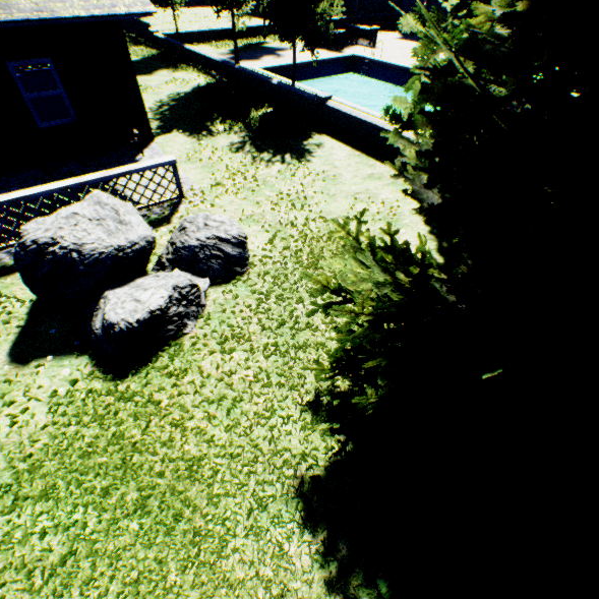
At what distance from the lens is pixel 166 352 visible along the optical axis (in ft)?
16.7

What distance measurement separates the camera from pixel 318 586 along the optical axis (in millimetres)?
3259

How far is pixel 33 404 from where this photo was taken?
449cm

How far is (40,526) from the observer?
11.6ft

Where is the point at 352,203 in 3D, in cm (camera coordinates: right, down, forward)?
(135, -247, 841)

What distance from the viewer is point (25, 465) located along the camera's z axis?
12.9ft

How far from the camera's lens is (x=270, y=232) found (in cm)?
748

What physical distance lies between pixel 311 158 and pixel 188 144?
4.32 meters

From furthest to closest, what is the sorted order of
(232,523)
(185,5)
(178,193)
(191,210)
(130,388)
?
(185,5), (178,193), (191,210), (130,388), (232,523)

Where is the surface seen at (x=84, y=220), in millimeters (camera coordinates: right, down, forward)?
(-3629, -1344, 5390)

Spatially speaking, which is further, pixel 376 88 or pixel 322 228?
pixel 376 88

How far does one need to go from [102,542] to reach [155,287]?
3408 mm

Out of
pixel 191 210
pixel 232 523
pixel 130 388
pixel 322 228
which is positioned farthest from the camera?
pixel 191 210

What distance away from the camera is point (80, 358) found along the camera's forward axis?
16.5ft

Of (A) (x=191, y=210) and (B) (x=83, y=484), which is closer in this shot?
(B) (x=83, y=484)

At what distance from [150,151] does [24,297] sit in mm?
6798

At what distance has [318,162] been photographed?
1015 centimetres

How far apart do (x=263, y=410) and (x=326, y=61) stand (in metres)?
24.0

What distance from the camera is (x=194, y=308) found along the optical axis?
557cm

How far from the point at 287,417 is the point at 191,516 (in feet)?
5.08

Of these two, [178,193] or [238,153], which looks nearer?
[178,193]

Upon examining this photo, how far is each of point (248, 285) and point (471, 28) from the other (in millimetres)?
4616

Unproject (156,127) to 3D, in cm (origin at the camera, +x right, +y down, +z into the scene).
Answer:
(-545, -653, 1216)
